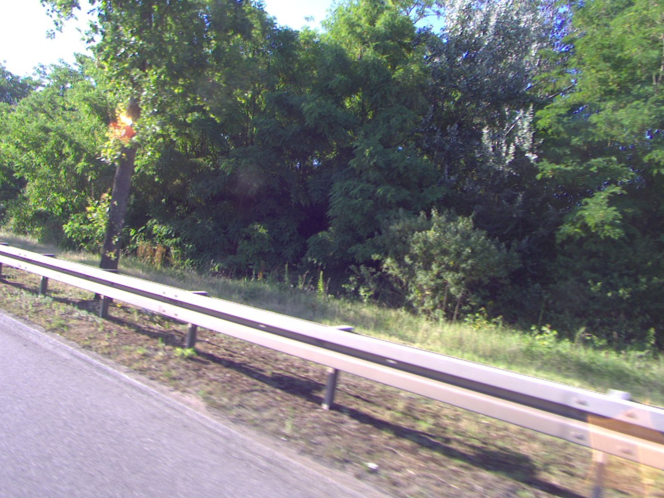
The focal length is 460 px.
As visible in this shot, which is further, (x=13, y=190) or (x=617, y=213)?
(x=13, y=190)

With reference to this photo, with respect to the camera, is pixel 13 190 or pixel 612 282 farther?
pixel 13 190

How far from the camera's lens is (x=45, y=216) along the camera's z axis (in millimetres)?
19671

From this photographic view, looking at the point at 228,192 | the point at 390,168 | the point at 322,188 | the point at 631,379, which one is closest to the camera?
the point at 631,379

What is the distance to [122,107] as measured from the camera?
23.6ft

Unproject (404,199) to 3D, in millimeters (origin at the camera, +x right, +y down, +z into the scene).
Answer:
(2027, -1341, 13088)

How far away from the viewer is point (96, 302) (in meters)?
7.18

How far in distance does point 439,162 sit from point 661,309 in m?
6.90

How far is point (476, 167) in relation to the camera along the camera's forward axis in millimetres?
13886

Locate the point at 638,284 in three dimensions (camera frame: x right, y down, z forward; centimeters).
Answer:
(714, 79, 1125)

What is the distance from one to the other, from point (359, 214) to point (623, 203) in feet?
21.4

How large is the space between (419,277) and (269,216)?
944 centimetres

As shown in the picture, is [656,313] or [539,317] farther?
[539,317]

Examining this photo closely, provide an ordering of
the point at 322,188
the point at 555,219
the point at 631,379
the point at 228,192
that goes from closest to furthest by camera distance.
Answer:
the point at 631,379 < the point at 555,219 < the point at 322,188 < the point at 228,192

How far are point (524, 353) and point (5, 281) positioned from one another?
32.1 ft

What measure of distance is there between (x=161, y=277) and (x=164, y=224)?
4596 millimetres

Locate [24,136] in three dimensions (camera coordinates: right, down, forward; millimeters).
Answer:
(-13709, -4832, 19696)

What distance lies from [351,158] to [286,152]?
2287 millimetres

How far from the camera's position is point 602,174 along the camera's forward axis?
11.6 meters

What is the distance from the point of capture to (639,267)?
37.3 feet

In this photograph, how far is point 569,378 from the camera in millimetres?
6934

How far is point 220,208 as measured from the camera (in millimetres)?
16815

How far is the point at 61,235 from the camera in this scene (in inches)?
752
